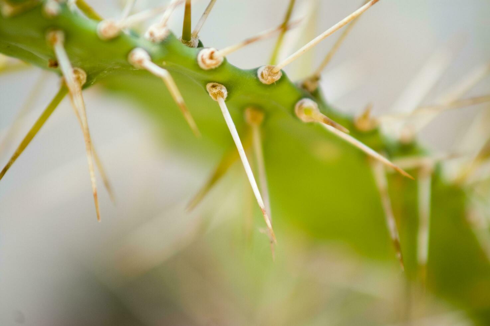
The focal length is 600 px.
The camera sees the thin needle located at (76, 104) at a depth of 7.4 cm.
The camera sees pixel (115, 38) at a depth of 7.2 cm.
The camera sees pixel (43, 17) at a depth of 6.9 cm.
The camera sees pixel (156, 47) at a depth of 7.5 cm.
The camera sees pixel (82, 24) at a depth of 7.2 cm.
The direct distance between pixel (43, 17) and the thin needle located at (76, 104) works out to 1.1 cm.
